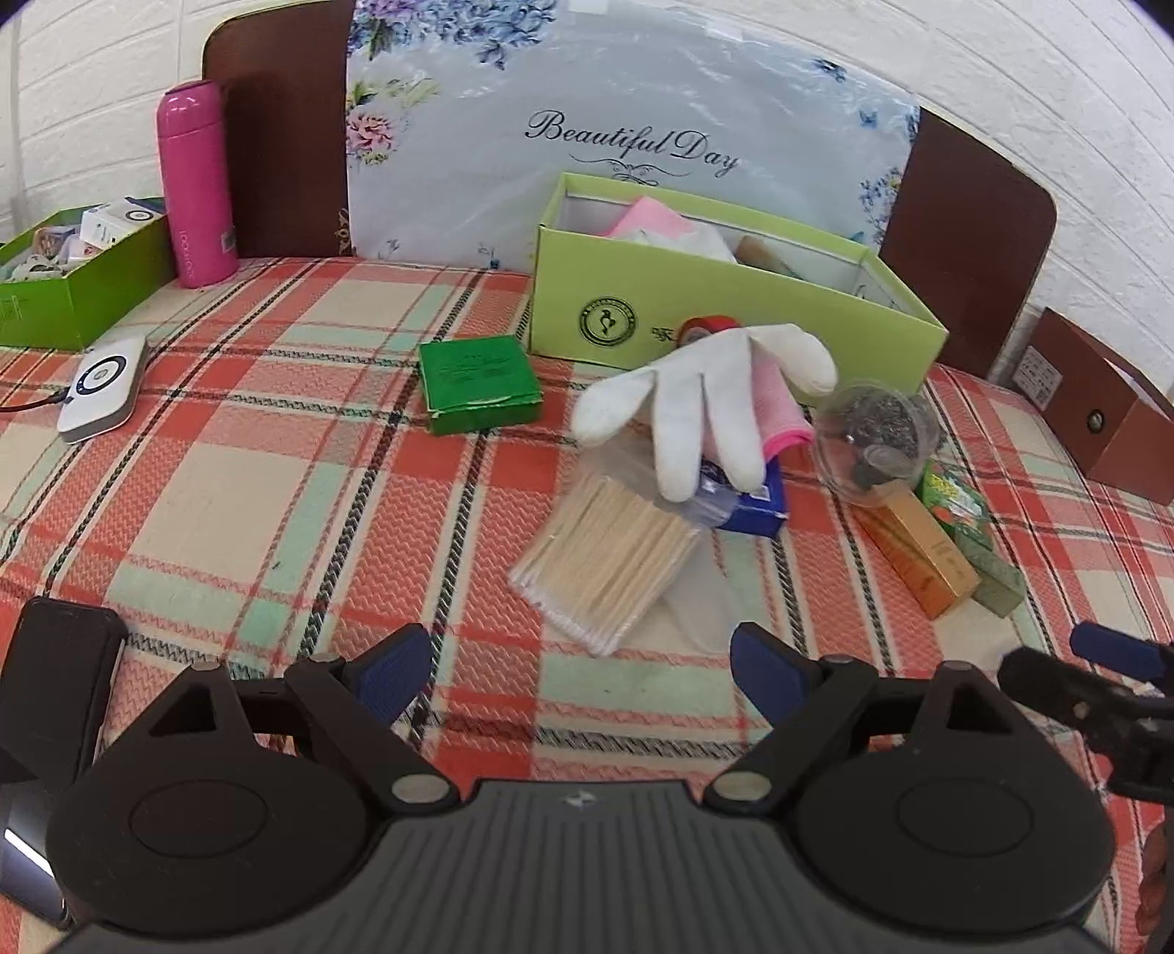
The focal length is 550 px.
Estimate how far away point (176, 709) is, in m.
0.069
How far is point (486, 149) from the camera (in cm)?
37.7
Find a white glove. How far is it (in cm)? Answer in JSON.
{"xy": [698, 382], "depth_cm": 25.5}
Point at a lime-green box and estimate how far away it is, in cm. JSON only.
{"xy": [613, 303], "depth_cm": 31.3}
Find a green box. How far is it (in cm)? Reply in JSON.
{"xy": [478, 382], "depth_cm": 28.8}
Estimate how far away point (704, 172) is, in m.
0.386
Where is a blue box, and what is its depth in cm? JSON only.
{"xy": [760, 514], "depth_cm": 25.7}
